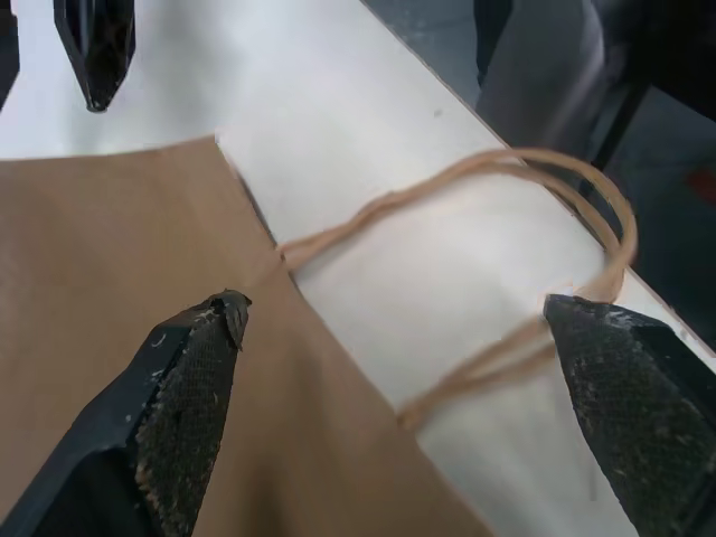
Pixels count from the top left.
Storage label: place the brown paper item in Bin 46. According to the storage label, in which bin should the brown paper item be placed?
Bin 46.
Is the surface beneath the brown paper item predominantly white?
Yes, it is white.
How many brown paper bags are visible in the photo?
There is one brown paper bag visible.
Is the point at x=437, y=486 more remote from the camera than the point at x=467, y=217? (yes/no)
No.
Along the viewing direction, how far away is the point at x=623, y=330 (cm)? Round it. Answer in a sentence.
From the viewpoint of this photo, the point at x=623, y=330 is 7 centimeters away.
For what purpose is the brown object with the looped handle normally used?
It is normally used for carrying goods such as shopping.
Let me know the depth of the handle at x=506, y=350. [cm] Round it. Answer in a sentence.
Along the camera's viewing axis, the handle at x=506, y=350 is 13 centimeters out.
